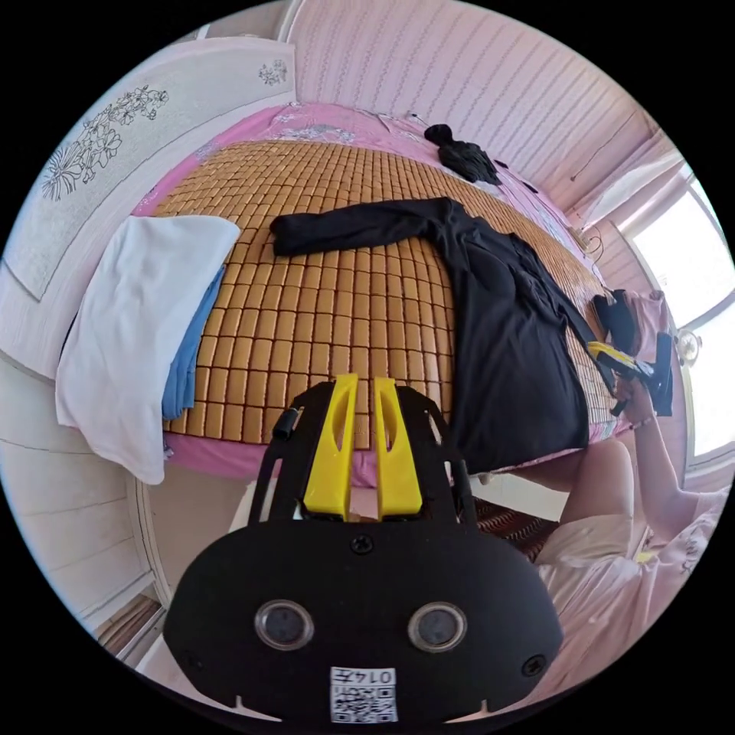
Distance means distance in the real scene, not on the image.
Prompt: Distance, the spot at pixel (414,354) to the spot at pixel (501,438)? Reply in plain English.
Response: Close to 18.0 centimetres.

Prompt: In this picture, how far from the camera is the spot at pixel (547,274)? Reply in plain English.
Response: Roughly 45.5 centimetres from the viewpoint.

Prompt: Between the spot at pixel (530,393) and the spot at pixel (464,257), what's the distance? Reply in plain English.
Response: Straight line: 26.8 centimetres.

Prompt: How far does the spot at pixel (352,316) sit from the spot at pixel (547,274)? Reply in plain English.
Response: About 60.4 centimetres, straight-line.

